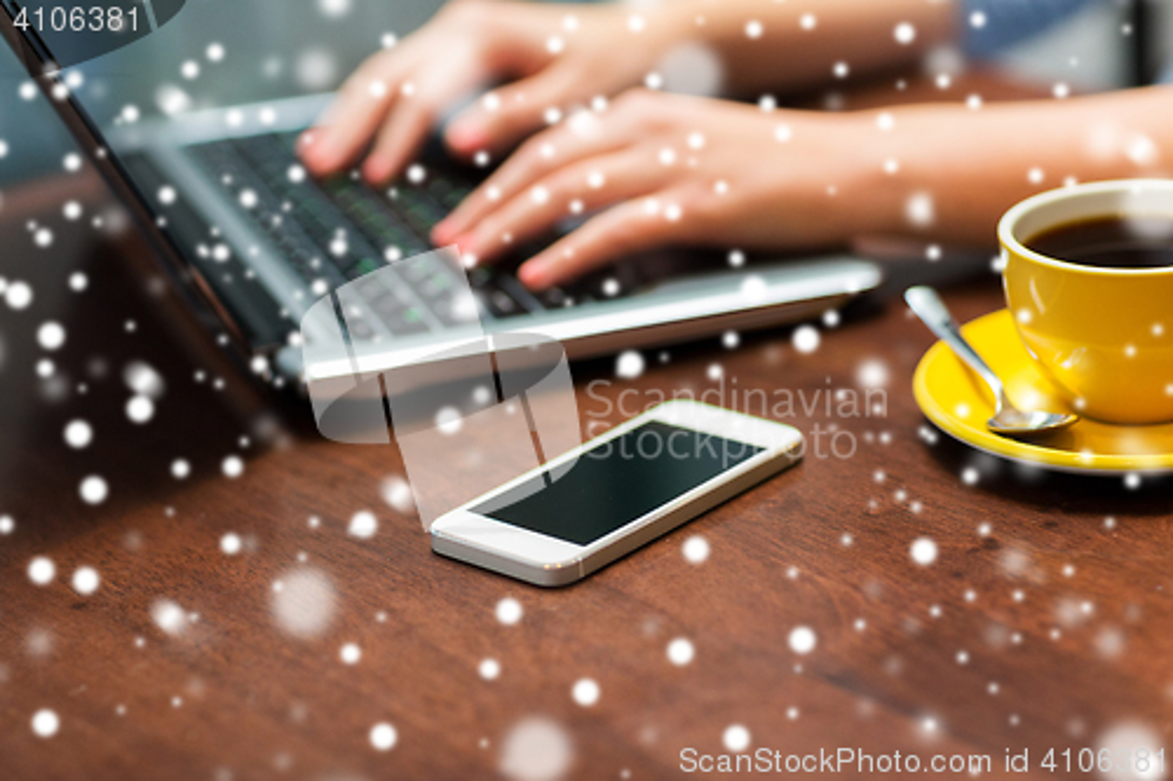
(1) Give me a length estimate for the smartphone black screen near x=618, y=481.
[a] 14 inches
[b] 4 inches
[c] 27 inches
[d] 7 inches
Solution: b
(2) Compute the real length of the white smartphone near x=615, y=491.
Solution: 5 inches
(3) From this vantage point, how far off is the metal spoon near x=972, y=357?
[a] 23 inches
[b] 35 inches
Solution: a
